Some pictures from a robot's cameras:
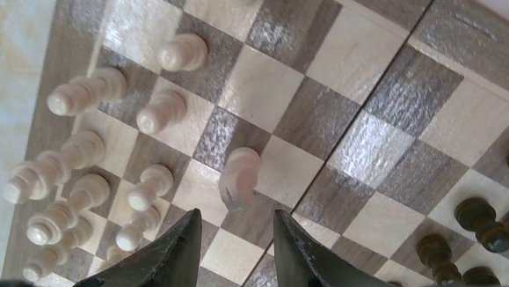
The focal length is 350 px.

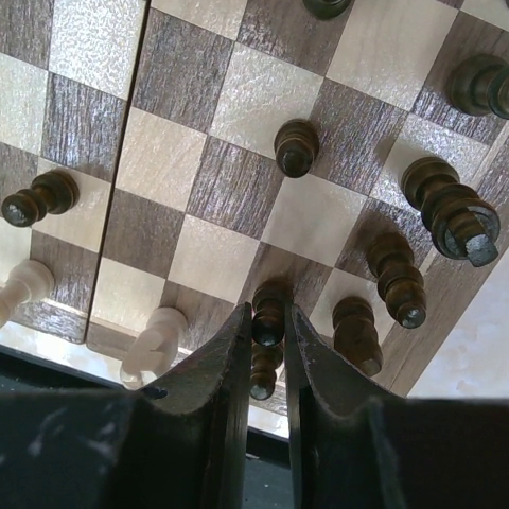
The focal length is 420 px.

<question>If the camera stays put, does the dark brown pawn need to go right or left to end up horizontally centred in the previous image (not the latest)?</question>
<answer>left</answer>
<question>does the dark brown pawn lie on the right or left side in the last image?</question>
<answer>left</answer>
